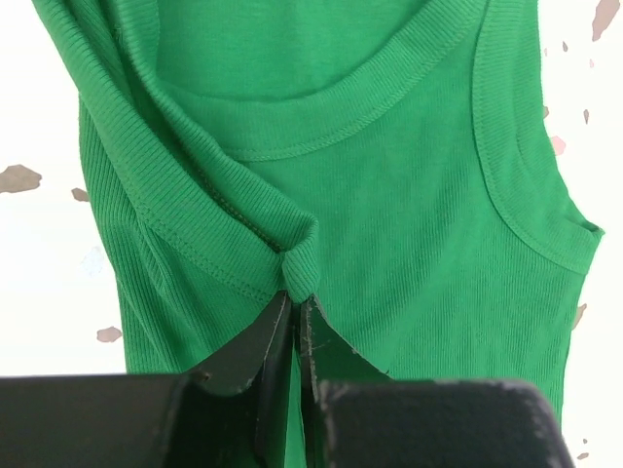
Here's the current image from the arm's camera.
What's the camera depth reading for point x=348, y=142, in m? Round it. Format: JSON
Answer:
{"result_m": 0.18}
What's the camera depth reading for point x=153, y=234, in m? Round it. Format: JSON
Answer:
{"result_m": 0.15}
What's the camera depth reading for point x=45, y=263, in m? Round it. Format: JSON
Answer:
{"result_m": 0.16}
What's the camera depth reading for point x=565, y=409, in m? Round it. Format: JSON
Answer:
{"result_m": 0.25}
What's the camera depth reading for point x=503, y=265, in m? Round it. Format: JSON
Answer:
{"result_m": 0.22}
